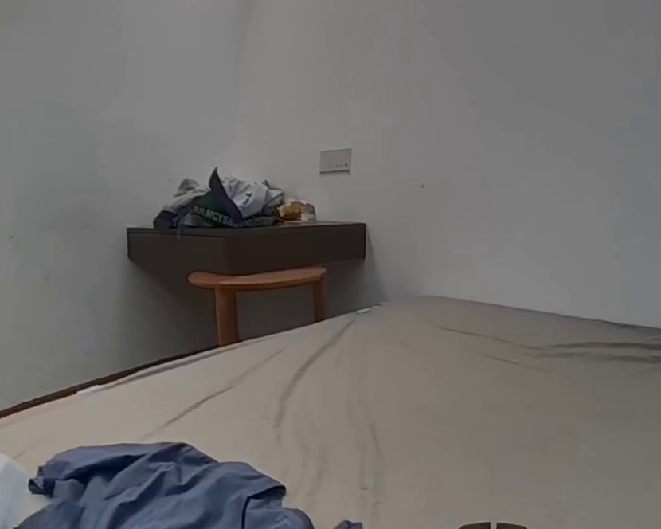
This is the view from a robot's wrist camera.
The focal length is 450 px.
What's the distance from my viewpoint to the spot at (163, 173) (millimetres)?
About 2149 millimetres
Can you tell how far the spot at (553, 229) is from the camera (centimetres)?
About 124.7 centimetres
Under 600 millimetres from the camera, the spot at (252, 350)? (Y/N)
N
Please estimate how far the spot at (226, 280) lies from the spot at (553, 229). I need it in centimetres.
About 98.4 centimetres
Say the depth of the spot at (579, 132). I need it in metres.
About 1.171 metres
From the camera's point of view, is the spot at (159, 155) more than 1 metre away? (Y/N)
Y
